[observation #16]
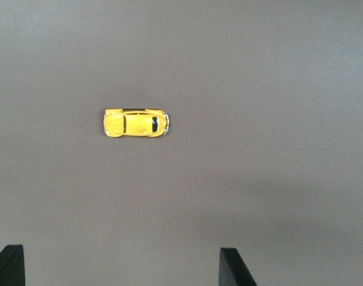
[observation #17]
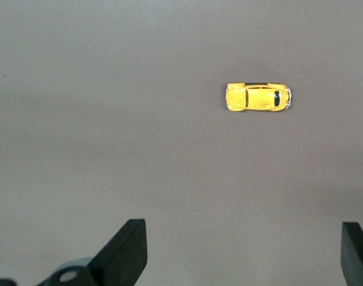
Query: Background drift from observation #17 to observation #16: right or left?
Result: left
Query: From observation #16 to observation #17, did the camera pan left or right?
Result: left
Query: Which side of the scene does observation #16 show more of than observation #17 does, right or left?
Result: right
